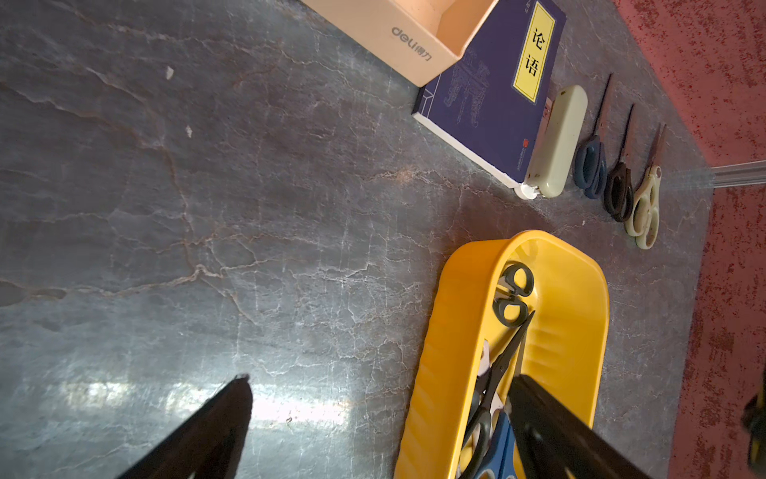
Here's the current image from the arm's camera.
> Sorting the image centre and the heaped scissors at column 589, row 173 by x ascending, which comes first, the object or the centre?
The centre
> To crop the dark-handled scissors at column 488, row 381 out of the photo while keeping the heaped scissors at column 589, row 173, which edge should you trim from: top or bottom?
Bottom
